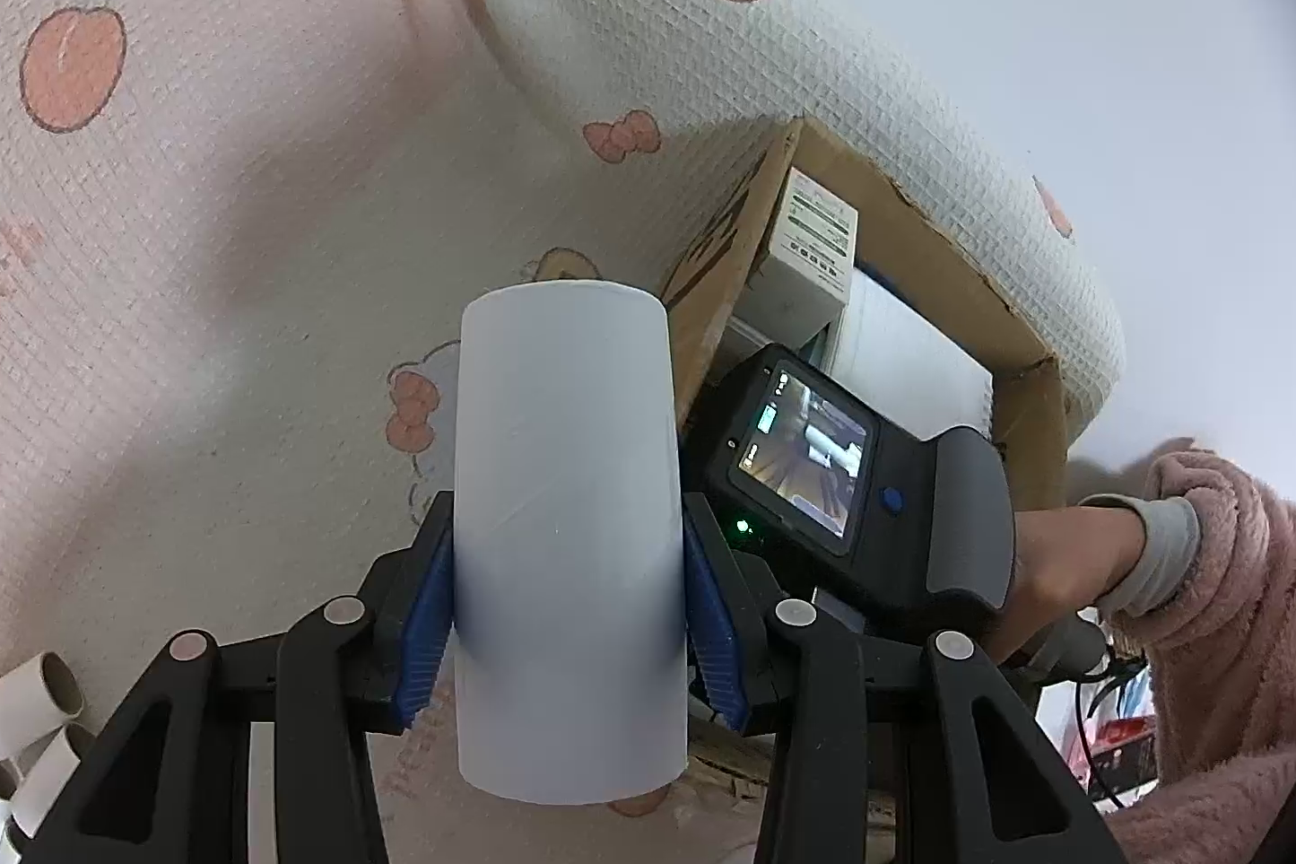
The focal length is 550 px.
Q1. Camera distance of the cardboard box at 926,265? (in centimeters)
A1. 27.4 cm

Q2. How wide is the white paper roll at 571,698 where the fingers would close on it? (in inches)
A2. 1.7 in

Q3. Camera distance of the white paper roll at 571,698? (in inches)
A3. 3.3 in

